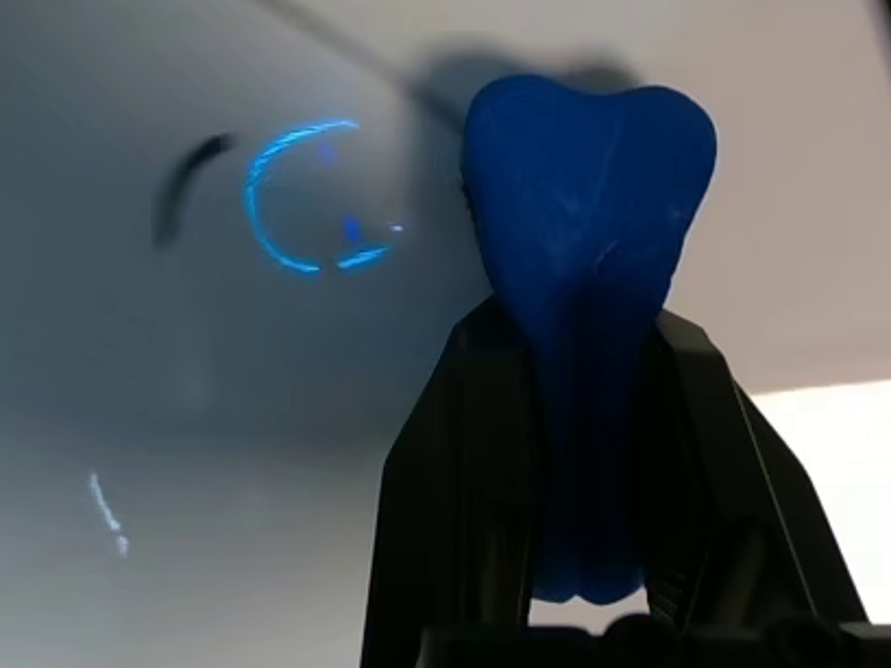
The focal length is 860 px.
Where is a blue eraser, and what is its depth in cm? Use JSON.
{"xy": [591, 253], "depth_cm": 12.1}
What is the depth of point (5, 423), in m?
0.138
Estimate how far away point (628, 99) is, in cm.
12.4
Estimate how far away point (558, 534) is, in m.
0.119
